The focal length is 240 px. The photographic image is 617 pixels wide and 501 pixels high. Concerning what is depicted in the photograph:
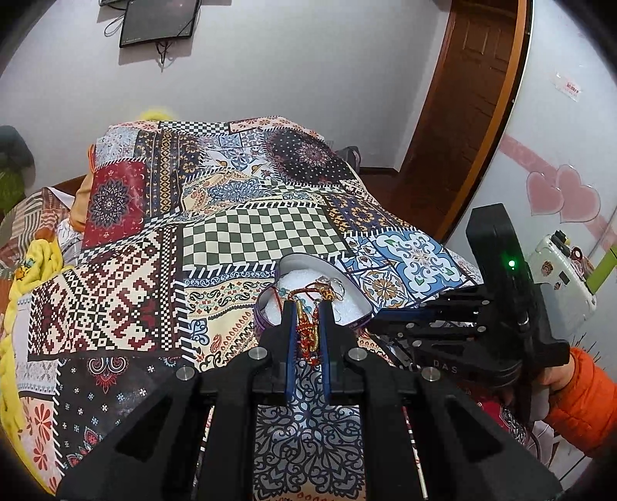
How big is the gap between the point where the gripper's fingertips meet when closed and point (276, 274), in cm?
8.7

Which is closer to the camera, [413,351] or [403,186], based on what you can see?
[413,351]

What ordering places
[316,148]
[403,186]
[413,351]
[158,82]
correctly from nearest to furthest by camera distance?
1. [413,351]
2. [316,148]
3. [158,82]
4. [403,186]

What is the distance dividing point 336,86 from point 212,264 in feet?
5.288

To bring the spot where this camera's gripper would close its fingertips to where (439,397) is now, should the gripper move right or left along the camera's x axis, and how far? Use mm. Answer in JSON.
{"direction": "right", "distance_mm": 39}

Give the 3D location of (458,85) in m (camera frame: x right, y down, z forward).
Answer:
(1.206, -1.321, 1.287)

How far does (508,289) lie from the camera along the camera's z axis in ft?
0.311

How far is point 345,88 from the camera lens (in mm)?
1387

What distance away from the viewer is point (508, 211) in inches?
33.49

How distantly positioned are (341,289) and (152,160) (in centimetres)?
52.7

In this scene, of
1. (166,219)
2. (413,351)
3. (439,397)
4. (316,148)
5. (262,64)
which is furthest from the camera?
(262,64)

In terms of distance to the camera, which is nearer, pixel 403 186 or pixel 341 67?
pixel 341 67

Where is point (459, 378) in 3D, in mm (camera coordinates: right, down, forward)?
(94, 83, 111)

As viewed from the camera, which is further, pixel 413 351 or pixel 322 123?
pixel 322 123

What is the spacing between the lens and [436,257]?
1.110 ft

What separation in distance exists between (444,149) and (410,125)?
0.431 metres

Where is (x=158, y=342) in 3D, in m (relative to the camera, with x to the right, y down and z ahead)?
(-0.132, 0.083, 0.165)

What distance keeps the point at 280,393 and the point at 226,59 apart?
1.466m

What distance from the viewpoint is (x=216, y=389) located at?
62mm

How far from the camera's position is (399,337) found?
0.596 feet

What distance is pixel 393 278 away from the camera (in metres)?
0.282

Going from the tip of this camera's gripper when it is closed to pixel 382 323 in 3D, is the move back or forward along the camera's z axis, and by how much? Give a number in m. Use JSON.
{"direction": "forward", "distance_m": 0.074}

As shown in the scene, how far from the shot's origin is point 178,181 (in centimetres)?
46.4

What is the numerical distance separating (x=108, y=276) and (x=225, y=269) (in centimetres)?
13.8

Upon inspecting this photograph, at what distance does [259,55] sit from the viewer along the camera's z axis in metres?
1.001

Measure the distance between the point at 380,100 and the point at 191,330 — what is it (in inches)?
78.42

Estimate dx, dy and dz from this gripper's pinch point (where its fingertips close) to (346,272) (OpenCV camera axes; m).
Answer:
(0.044, -0.006, 0.146)
